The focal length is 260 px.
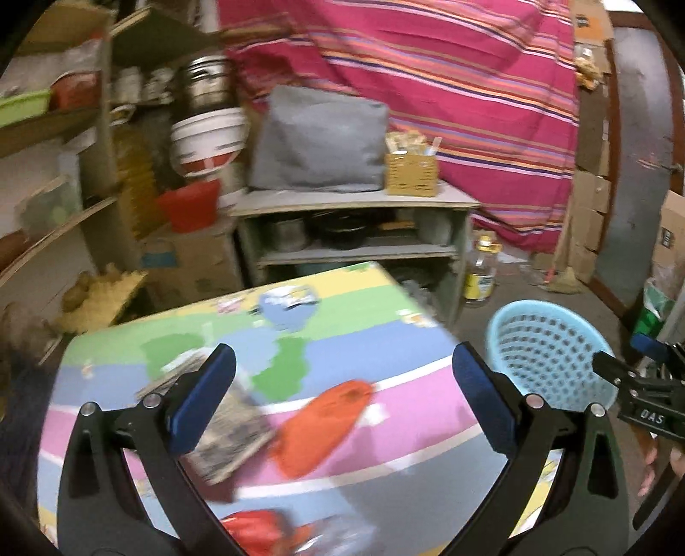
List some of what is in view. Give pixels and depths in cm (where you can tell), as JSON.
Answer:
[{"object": "orange wrapper", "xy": [320, 428], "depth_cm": 24.8}, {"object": "basket", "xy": [547, 355], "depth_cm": 37.8}, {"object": "grey printed packet", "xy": [230, 431], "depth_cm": 20.2}, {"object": "red wrapper", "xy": [257, 530]}]

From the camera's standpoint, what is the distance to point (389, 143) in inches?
29.72

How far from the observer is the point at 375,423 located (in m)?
0.253

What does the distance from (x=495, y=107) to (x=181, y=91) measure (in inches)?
50.94

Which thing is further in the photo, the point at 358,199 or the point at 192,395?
the point at 358,199

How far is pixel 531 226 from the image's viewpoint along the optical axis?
1.190 metres

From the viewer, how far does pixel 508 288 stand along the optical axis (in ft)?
4.127

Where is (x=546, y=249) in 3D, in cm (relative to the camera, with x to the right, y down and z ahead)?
(127.8, -13.9, 129.1)

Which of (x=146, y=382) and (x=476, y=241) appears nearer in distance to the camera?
(x=146, y=382)

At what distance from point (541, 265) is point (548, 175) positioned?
59.6cm

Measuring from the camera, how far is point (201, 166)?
0.795 m

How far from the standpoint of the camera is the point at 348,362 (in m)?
0.333

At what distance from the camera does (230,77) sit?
2.319ft

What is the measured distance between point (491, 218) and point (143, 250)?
4.910 feet

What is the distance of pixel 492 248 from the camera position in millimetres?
1017

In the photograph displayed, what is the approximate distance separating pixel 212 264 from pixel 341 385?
0.562 m

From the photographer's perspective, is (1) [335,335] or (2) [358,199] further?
(2) [358,199]

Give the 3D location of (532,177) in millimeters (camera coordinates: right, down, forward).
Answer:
(979, -489, 1040)
